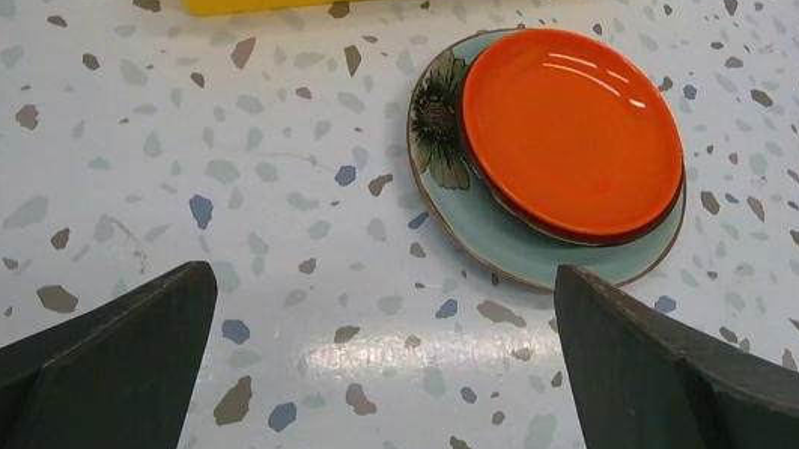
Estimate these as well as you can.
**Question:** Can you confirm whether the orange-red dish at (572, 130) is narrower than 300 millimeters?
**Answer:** yes

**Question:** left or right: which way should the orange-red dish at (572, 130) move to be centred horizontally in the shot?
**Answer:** left

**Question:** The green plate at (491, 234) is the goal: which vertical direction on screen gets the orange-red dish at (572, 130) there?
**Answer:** down

